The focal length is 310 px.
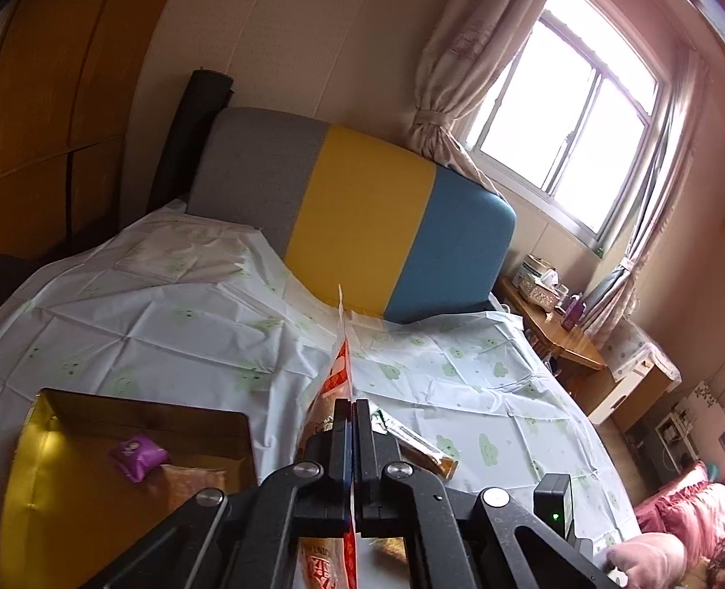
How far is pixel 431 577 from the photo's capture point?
37 millimetres

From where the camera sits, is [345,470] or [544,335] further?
[544,335]

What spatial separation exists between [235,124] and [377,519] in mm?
1049

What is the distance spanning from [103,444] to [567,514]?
0.470m

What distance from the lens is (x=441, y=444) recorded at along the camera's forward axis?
1.450 feet

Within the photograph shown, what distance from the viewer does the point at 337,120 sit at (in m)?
1.032

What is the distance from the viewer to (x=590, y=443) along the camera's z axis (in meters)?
0.587

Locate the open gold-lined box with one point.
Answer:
[48,488]

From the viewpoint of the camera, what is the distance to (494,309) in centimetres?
106.9

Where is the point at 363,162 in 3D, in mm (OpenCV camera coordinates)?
(5, -410, 902)

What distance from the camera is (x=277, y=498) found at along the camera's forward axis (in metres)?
0.058

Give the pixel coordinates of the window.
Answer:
[569, 139]

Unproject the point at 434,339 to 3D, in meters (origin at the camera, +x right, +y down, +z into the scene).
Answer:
(0.229, 0.140, 0.964)

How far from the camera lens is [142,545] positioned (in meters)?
0.035

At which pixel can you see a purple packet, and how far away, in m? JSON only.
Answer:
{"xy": [138, 457], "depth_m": 0.218}

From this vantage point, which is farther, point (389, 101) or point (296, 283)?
point (389, 101)

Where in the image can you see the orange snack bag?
(344, 366)

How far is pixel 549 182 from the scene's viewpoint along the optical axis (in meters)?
1.293

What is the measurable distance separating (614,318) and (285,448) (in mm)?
1830

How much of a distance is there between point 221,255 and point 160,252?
5.73 inches

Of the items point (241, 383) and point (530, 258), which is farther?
point (530, 258)
